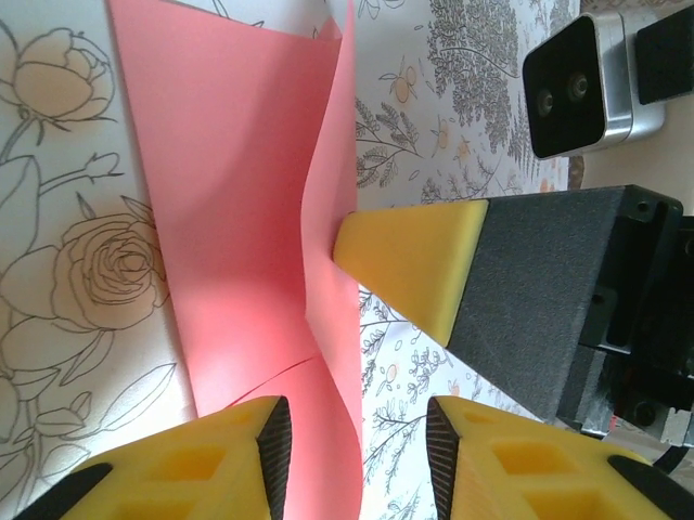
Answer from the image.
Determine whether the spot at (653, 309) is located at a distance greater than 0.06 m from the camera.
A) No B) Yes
B)
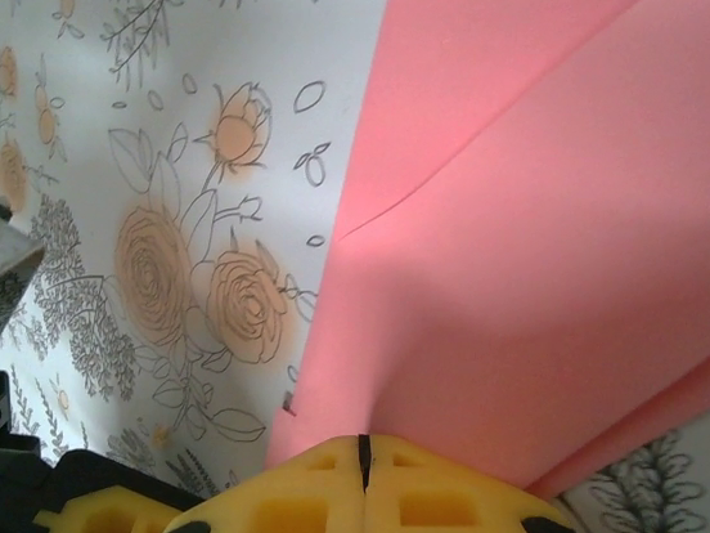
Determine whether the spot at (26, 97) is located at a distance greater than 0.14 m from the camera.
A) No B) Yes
B)
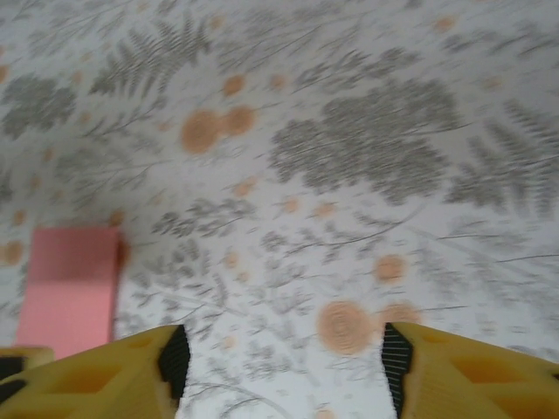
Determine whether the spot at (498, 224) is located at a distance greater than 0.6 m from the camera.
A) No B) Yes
A)
